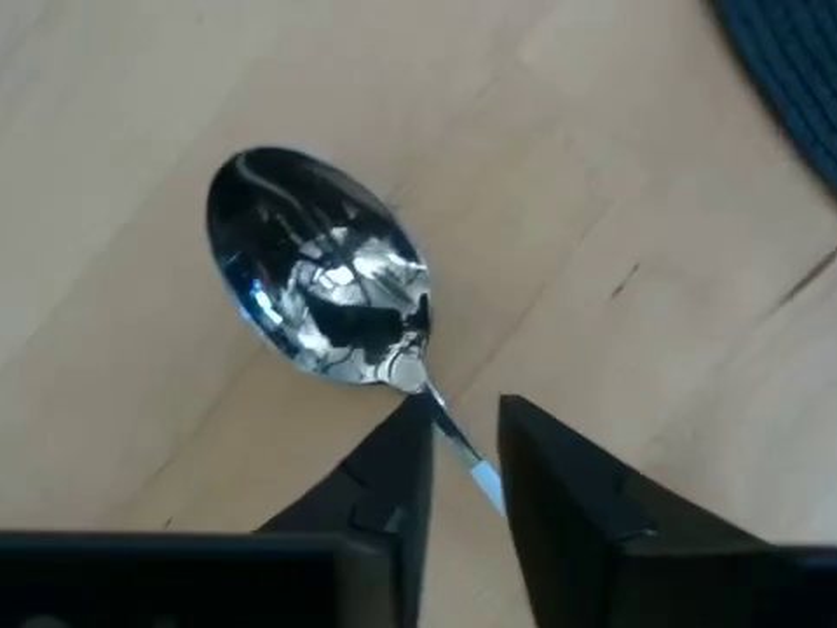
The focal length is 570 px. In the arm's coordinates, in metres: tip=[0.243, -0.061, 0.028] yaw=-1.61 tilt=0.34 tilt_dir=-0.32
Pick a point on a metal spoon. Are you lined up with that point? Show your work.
Metal spoon: pixel (319, 286)
Where the gripper would land: (439, 411)
Error right in the image ≈ -0.024 m
Error up in the image ≈ 0.025 m
Image right, in the arm's axes = (cos(yaw), sin(yaw)) = (cos(-1.61), sin(-1.61)) = (-0.039, -0.999)
Image up, in the arm's axes = (-sin(yaw), cos(yaw)) = (0.999, -0.039)
Move = error right × image right + error up × image up = -0.024 × (-0.039, -0.999) + 0.025 × (0.999, -0.039) = (0.026, 0.023) m
Target = tip + move = (0.243, -0.061) + (0.026, 0.023) = (0.269, -0.038) m
Length of the move = √(0.026² + 0.023²) = 0.035 m
Lined up (within 0.02 m)? 0.035 ≥ 0.02, so no
